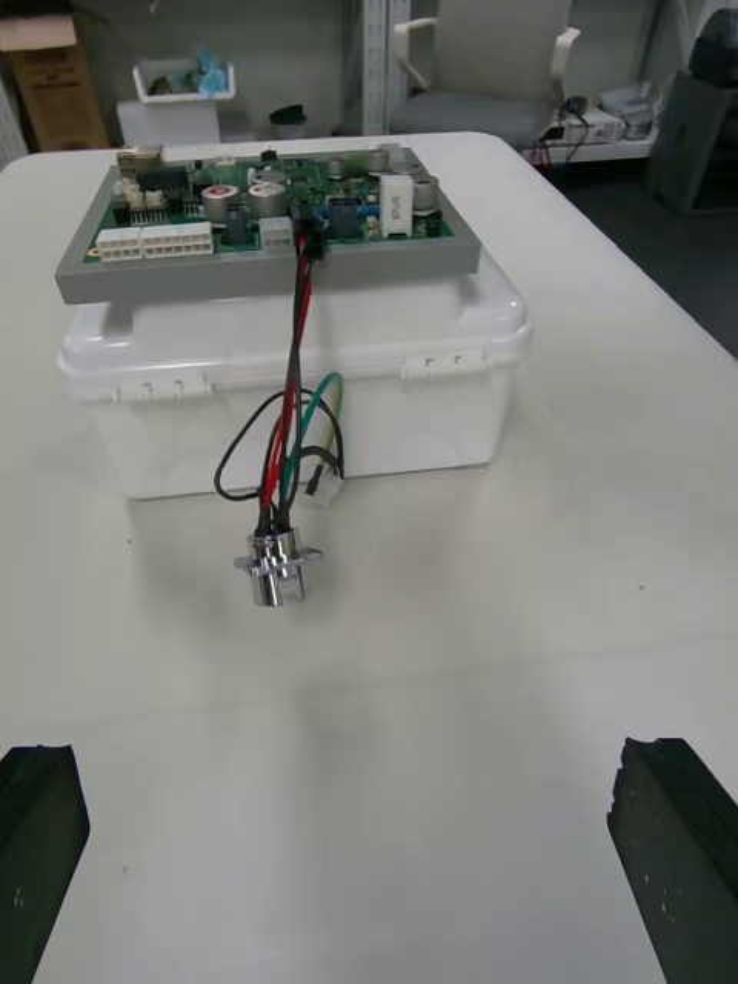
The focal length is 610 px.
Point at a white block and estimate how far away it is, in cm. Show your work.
Location: (395, 196)
Endpoints: (396, 174), (396, 234)
Size in the image = 234 − 174 = 60 px
Physical size ≈ 2.6 cm
Depth = focal length × physical size ÷ size in the image = 610 × 2.6 ÷ 60 = 26.4 cm
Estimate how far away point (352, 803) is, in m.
0.242
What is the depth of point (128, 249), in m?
0.270
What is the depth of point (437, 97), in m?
1.967
